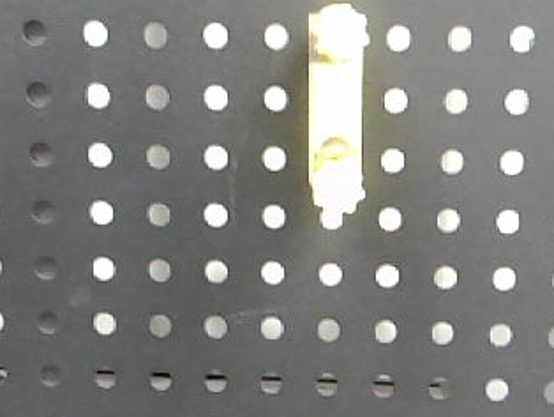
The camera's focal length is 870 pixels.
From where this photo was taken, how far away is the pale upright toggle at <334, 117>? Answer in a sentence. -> From where the picture was taken, the pale upright toggle at <334, 117> is about 224 millimeters away.
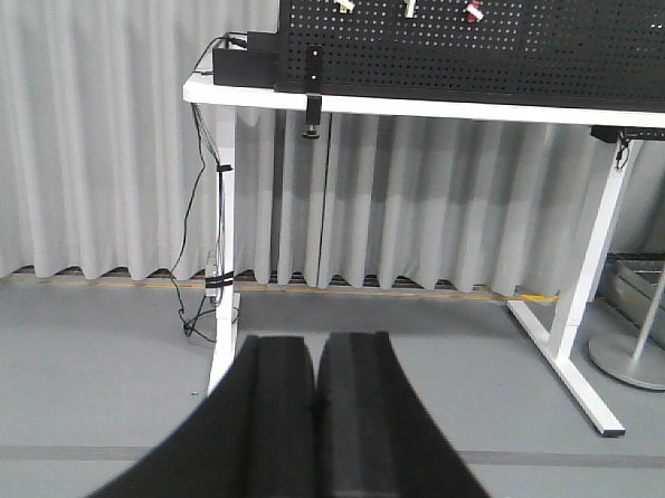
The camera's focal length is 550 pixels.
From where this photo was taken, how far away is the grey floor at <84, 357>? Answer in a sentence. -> From where the picture was taken, the grey floor at <84, 357> is about 1602 millimeters away.
